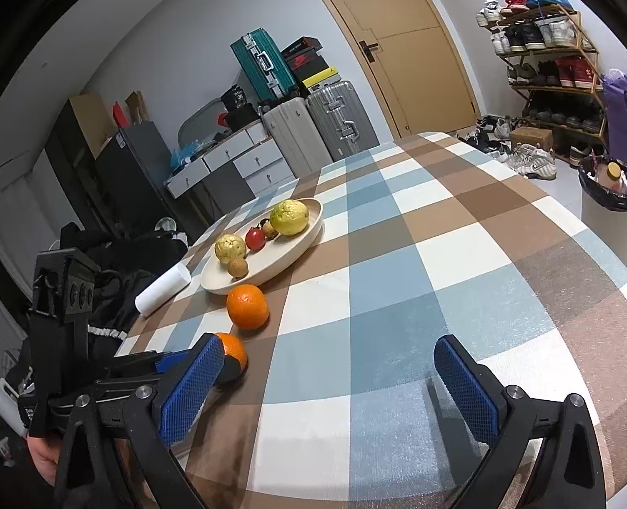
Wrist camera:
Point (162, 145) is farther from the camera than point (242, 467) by 204 centimetres.
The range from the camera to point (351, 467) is 10 centimetres.
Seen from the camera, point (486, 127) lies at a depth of 166 centimetres.
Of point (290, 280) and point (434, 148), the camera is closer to point (290, 280).
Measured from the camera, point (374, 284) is 21 centimetres away.
